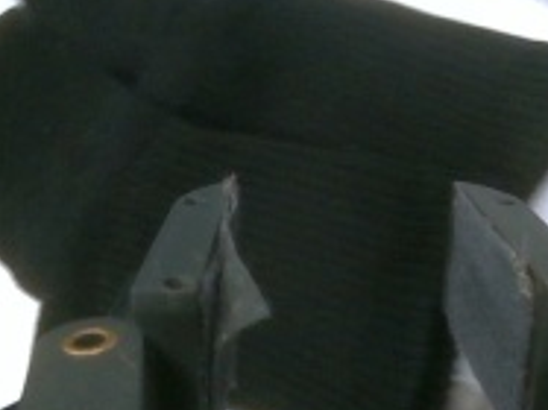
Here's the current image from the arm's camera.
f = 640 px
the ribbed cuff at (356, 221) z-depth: 6.7 inches
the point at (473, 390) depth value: 5.7 inches
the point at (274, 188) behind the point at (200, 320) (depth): 4.4 inches
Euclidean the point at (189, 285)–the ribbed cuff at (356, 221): 4.0 inches
